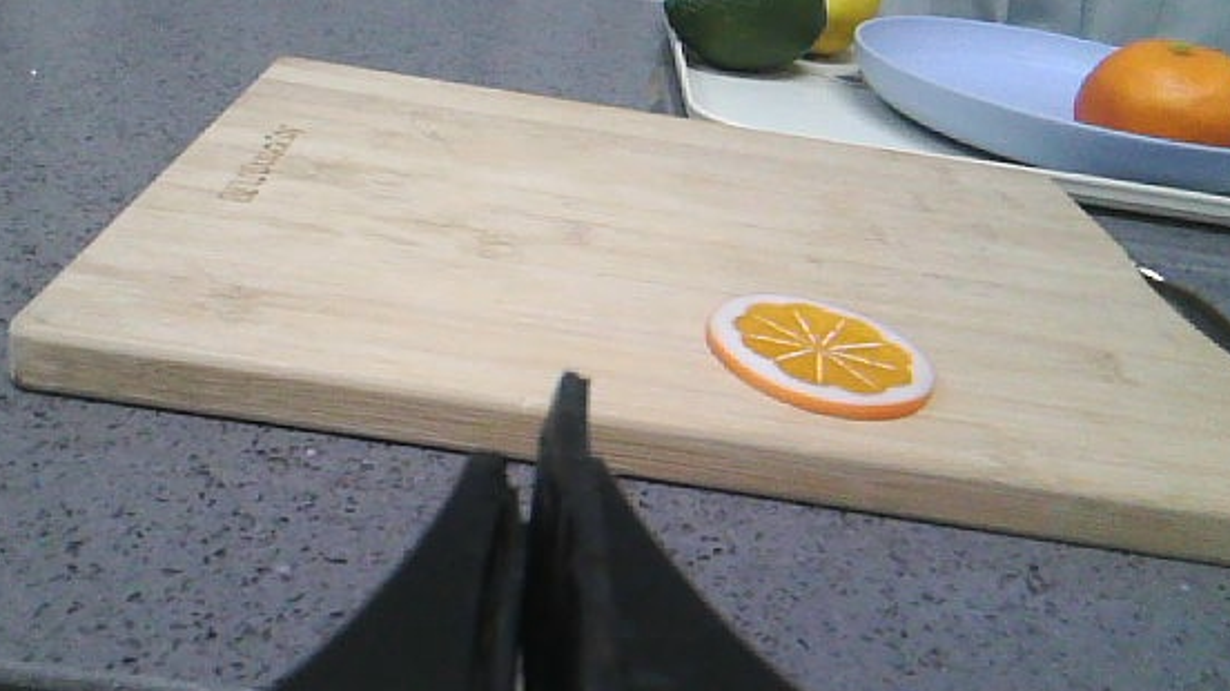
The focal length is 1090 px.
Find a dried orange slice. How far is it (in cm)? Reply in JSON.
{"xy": [814, 355], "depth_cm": 28.4}
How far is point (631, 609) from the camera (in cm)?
8.1
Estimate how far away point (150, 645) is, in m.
0.194
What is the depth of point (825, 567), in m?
0.239
